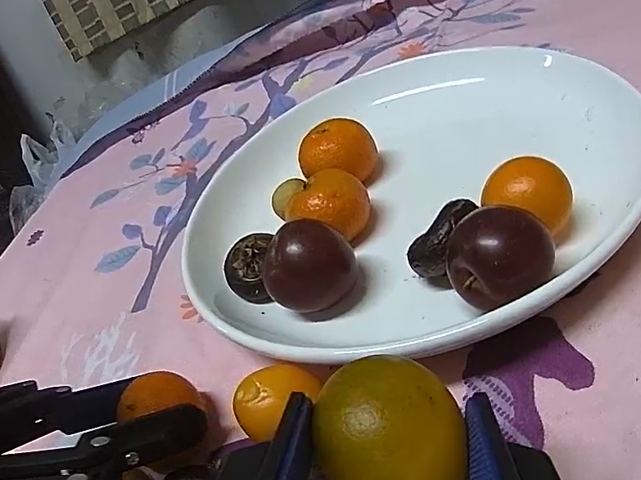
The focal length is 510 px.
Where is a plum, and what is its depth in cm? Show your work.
Position in the image: (498, 252)
Edges: (448, 278), (546, 229)
Size in pixels = √((546 - 448)² + (278 - 229)²) = 110 px
Real size ≈ 4.0 cm
Distance = focal length × real size / size in pixels = 510 × 4.0 / 110 = 18.5 cm
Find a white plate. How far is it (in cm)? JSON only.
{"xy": [449, 115], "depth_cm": 31.5}
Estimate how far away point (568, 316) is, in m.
0.187
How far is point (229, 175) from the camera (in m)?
0.309
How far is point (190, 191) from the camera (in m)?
0.378
